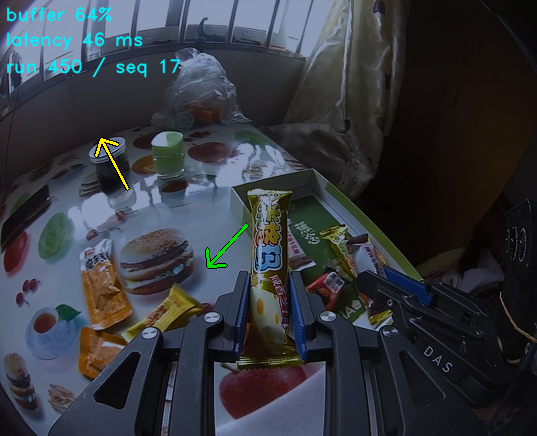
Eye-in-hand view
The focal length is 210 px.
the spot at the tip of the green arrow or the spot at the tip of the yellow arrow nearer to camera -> Looks like the spot at the tip of the green arrow.
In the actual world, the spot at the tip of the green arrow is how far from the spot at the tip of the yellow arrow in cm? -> The distance is about 46.3 centimeters.
